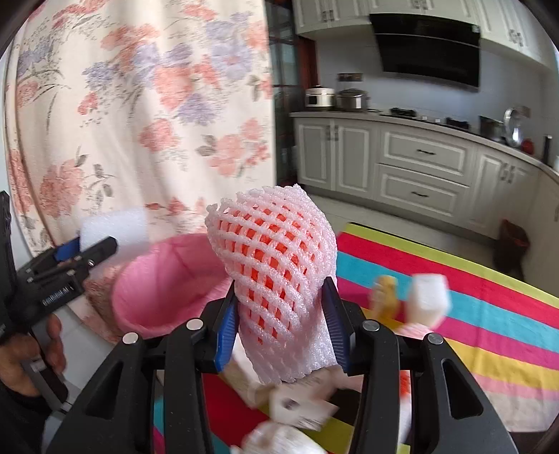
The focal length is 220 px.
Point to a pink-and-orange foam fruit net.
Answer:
(276, 269)

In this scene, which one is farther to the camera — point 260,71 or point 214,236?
point 260,71

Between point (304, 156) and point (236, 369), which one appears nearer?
point (236, 369)

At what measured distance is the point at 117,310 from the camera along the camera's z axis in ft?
0.829

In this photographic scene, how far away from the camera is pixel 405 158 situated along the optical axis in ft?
4.478

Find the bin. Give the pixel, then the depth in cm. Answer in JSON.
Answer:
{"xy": [166, 283], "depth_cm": 43.2}

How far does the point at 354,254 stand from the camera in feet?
1.423

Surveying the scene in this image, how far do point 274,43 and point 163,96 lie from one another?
6.363ft

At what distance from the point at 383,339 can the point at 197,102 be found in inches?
20.62

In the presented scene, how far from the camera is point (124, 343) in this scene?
2.24 inches

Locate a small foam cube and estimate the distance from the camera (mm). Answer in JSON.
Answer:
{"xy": [428, 297], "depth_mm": 240}

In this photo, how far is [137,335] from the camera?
62mm

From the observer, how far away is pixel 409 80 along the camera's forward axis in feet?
4.564

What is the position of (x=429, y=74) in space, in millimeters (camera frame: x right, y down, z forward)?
(1247, -1281, 1181)

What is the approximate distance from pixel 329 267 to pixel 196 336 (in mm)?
78

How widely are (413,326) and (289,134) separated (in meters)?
2.218

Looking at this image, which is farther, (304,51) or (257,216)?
(304,51)

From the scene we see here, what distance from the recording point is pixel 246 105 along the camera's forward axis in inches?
20.47

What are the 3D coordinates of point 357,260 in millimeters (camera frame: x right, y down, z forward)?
(155, 67, 417)

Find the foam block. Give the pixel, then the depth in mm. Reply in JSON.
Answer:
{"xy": [112, 226], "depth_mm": 182}

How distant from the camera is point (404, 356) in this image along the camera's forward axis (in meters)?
0.060
